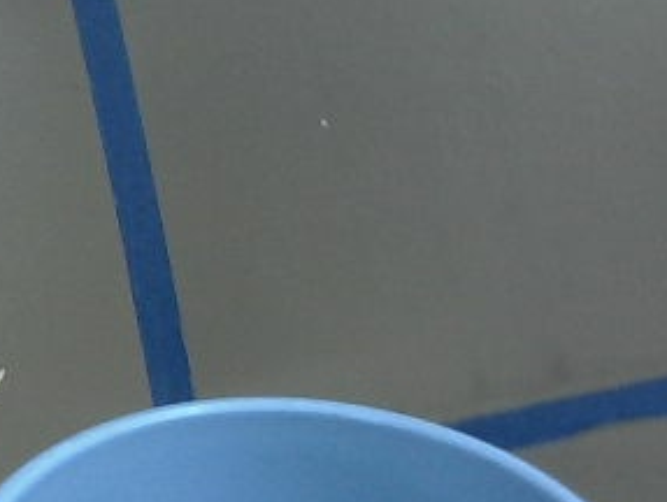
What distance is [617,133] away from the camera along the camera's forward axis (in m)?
0.27

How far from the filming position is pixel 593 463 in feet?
0.90

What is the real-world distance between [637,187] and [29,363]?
0.15 meters

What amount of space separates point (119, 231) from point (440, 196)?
0.08 meters

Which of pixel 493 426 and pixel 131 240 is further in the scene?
pixel 493 426

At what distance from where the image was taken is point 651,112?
0.903ft

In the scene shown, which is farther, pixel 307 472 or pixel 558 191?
pixel 558 191

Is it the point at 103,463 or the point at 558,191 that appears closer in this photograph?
the point at 103,463

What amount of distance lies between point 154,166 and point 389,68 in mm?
61

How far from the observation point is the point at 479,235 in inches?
10.50

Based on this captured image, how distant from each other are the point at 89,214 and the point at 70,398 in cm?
4.3

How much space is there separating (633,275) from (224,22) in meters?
0.12

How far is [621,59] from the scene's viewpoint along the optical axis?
27.3cm

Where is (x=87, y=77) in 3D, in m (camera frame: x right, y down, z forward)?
(-0.057, -0.040, 0.244)

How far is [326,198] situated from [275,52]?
0.04m

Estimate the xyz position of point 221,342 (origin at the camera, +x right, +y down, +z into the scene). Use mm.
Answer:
(-26, 22, 254)

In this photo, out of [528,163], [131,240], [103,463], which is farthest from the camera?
[528,163]

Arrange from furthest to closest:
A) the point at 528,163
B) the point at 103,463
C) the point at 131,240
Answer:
the point at 528,163
the point at 131,240
the point at 103,463

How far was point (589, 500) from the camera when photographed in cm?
27.6

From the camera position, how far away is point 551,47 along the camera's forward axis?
0.882 feet

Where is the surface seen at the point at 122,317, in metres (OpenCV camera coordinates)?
(-0.049, 0.015, 0.248)

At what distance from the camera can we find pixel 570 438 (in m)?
0.27

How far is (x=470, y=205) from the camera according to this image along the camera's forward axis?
0.27 metres
